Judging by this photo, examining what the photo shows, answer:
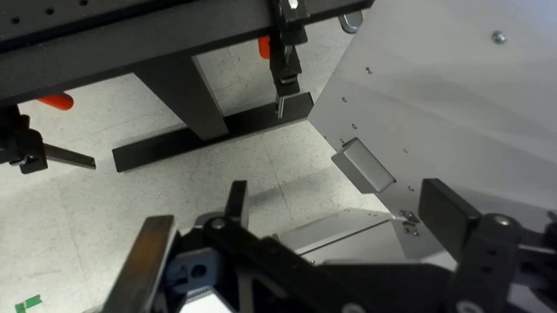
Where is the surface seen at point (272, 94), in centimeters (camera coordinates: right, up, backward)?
(-1.8, 20.2, -103.0)

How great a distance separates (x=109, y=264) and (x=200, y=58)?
2.250ft

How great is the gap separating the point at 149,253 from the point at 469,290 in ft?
0.284

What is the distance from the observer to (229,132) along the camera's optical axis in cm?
98.1

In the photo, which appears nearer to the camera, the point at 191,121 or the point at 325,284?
the point at 325,284

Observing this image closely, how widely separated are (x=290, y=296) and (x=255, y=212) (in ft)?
2.981

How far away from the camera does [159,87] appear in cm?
49.6

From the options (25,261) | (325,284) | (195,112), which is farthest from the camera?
(25,261)

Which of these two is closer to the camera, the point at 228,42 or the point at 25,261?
the point at 228,42

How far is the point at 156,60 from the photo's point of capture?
0.261 m

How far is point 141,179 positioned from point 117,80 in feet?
1.099

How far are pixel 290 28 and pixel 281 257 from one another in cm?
18.1

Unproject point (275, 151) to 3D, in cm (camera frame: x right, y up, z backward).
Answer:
(-0.8, 1.6, -100.3)

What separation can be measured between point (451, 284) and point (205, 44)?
243 mm

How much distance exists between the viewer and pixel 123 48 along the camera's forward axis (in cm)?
25.5

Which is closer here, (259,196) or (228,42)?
(228,42)

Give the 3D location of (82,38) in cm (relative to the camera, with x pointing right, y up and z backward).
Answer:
(-15.5, 9.3, -25.3)

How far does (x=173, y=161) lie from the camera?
0.982 meters

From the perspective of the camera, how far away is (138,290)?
83 mm

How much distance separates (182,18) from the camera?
0.853 ft

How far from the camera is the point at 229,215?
12.4 cm

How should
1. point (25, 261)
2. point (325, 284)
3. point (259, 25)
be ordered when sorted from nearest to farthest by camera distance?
point (325, 284), point (259, 25), point (25, 261)

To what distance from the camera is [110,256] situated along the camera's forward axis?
36.69 inches
